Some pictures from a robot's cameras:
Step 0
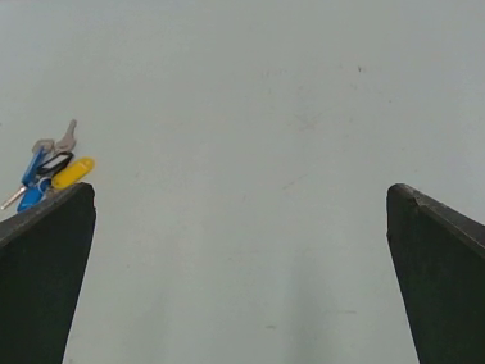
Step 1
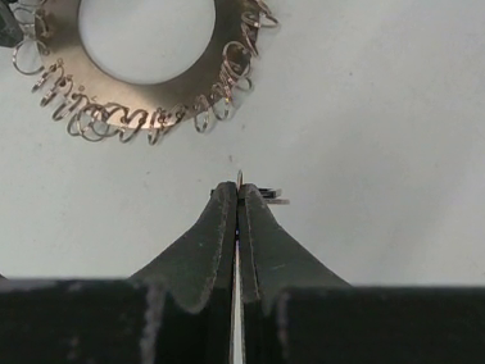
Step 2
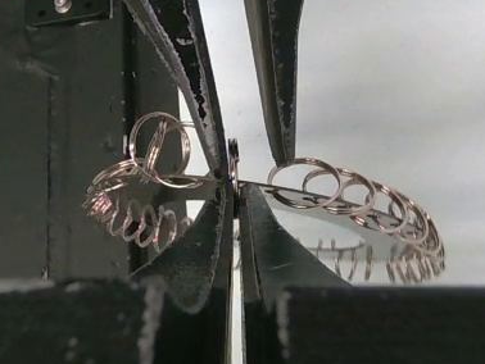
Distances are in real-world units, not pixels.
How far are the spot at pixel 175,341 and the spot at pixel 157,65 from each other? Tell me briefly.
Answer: 0.366 m
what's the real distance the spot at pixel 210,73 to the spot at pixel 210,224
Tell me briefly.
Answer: They're about 0.042 m apart.
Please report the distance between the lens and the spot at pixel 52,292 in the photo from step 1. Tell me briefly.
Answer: Maybe 0.035 m.
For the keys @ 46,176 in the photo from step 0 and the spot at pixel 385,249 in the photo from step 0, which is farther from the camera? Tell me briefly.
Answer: The keys @ 46,176 in the photo from step 0.
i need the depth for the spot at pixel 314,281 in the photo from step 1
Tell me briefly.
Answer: Somewhere near 0.079 m.
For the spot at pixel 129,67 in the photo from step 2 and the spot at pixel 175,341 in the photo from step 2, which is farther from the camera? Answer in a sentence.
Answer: My answer is the spot at pixel 129,67 in the photo from step 2.
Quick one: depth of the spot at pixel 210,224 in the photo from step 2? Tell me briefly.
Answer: Depth: 0.109 m.
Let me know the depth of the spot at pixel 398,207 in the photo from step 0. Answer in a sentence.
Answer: The spot at pixel 398,207 in the photo from step 0 sits about 0.139 m away.
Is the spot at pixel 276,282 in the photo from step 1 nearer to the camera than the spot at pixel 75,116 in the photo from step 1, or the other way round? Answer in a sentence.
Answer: The spot at pixel 276,282 in the photo from step 1 is nearer.
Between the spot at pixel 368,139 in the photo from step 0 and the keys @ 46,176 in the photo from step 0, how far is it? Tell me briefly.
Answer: ~0.333 m
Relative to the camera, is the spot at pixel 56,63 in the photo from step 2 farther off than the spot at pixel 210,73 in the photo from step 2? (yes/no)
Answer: yes
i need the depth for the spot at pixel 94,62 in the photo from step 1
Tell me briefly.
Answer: Its depth is about 0.304 m.
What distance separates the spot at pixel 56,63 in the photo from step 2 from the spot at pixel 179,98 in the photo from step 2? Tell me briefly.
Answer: Looks like 0.104 m.
